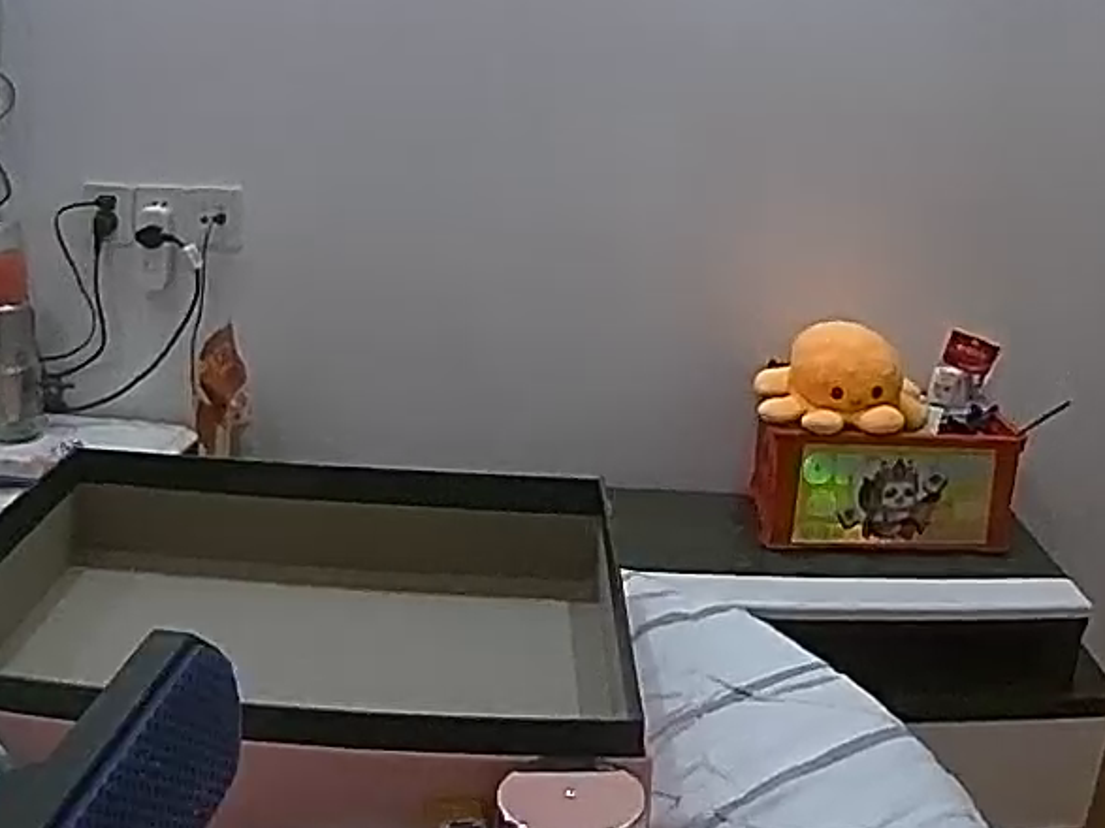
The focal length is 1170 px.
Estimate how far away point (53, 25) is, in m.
1.438
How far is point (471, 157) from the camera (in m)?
1.537
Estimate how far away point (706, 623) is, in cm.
54.4
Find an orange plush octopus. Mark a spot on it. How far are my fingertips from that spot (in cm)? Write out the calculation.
Where the fingertips would meet: at (723, 638), depth ≈ 12.9 cm
Orange plush octopus: at (846, 375), depth ≈ 142.4 cm
Ahead = object depth − fingertip depth = 142.4 − 12.9 = 129.5 cm
Right of the fingertips ≈ 16.1 cm
Down from the fingertips ≈ 3.4 cm
Straight-line distance = √(ahead² + right² + down²) = √(129.5² + 16.1² + 3.4²) = 130.5 cm
